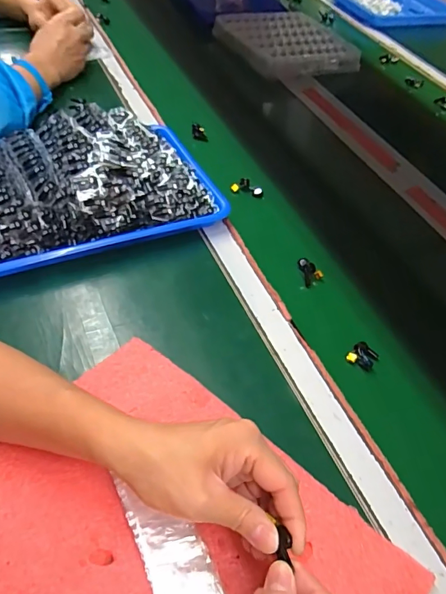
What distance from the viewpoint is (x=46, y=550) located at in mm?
316

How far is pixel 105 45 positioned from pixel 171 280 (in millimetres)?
663

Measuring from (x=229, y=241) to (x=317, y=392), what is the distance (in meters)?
0.250

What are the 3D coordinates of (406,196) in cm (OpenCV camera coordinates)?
(30.0, -15.9, 71.5)

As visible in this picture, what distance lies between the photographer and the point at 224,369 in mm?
460

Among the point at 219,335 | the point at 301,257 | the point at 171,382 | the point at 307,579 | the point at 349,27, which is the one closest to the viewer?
the point at 307,579

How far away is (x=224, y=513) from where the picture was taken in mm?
271

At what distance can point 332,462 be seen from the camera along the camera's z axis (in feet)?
1.296

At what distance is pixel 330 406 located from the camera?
0.434 meters

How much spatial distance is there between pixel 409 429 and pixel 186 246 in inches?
14.29

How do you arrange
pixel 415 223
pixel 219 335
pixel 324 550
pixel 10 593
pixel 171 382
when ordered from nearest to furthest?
1. pixel 10 593
2. pixel 324 550
3. pixel 171 382
4. pixel 219 335
5. pixel 415 223

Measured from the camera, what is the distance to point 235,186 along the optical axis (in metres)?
0.679

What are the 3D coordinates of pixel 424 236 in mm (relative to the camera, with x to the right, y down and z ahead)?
(653, -186, 1403)

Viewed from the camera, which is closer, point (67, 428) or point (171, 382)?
point (67, 428)

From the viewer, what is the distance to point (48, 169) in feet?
1.766

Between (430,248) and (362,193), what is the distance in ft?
0.957

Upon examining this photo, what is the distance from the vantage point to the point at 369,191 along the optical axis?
1.480 m

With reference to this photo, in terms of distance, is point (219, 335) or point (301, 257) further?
point (301, 257)

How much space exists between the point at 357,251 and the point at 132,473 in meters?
1.372

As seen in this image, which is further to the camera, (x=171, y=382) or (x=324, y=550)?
(x=171, y=382)

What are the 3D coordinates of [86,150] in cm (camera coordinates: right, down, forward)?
(-16.3, -17.2, 55.1)

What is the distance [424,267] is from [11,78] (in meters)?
1.222

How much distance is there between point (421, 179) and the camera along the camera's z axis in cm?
75.4
